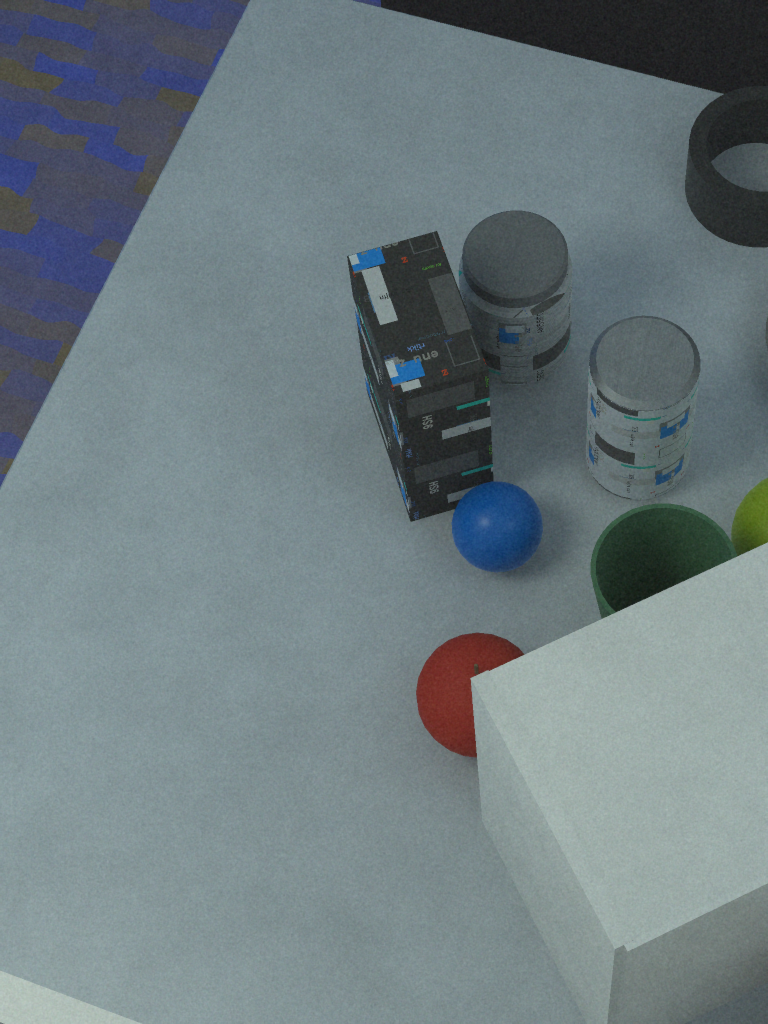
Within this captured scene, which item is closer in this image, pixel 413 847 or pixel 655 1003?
pixel 655 1003

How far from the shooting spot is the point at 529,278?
1311 mm

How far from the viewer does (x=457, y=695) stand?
123.3cm

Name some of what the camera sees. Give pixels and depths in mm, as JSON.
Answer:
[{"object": "jar", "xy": [518, 295], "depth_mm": 1307}, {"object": "can", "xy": [641, 406], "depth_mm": 1250}]

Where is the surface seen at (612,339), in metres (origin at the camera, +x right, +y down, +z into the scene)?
(0.137, -0.103, 1.270)

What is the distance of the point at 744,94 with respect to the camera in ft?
4.72

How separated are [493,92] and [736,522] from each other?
40.3 centimetres

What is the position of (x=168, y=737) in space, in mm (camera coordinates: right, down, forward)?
(-132, 138, 1303)

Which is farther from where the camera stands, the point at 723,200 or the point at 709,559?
the point at 723,200

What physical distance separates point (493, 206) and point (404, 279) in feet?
0.77

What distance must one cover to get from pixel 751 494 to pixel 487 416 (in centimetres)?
16.8

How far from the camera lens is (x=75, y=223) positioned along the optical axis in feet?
7.52

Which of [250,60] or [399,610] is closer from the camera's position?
[399,610]

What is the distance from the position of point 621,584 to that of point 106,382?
37.9cm

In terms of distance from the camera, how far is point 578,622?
132.0cm

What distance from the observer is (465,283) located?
1.33 m

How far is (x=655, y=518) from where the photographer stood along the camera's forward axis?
4.097 feet

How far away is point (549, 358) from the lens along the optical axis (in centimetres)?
137.7
